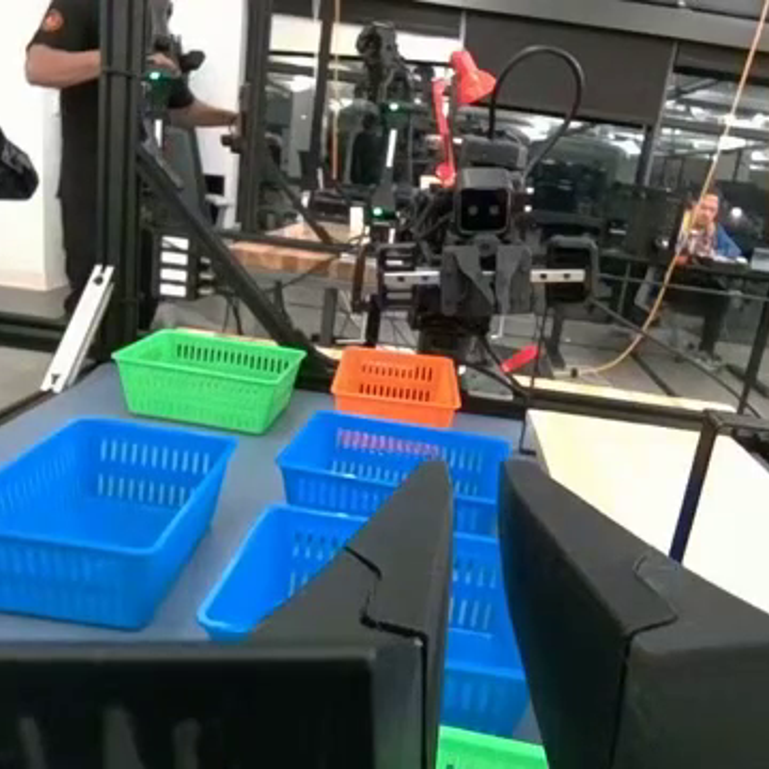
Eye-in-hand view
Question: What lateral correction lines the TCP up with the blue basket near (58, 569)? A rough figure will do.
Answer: Left by 0.19 m.

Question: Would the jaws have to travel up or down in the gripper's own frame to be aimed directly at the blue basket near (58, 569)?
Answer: Down.

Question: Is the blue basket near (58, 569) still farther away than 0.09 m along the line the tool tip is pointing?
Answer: Yep.

